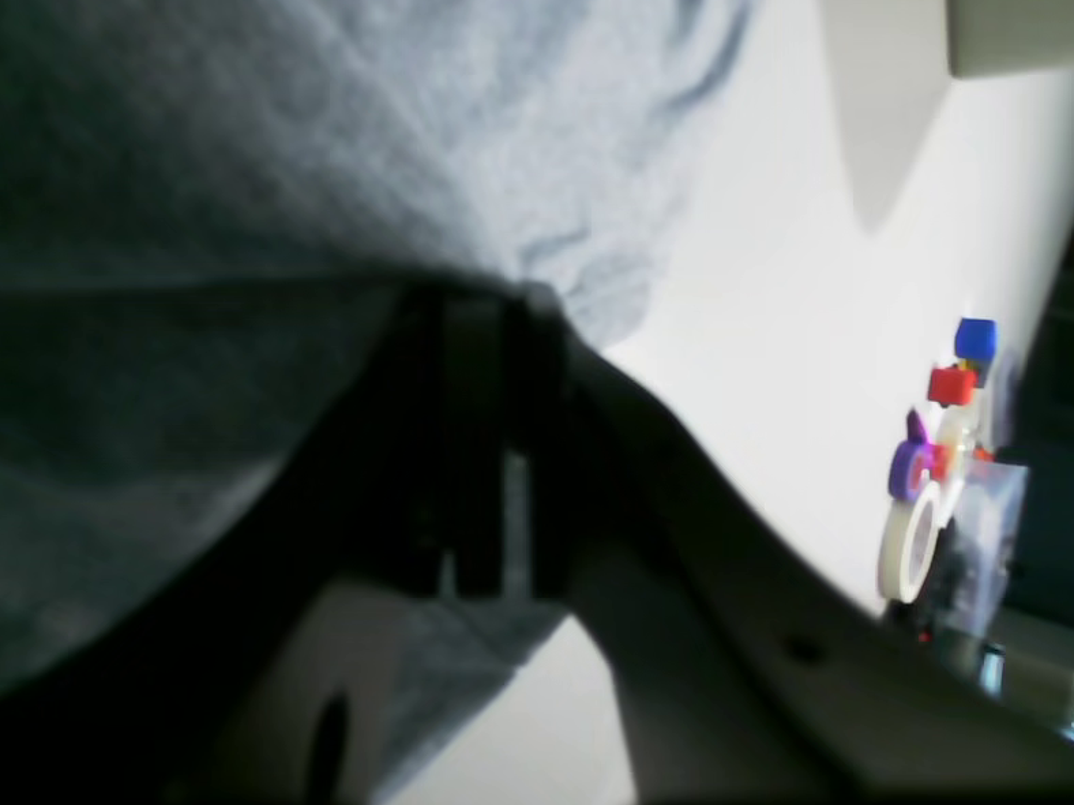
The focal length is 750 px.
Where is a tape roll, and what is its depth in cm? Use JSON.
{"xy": [913, 522], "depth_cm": 67.3}
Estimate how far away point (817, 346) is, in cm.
44.6
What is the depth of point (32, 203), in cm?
11.7
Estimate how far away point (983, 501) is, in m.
0.809
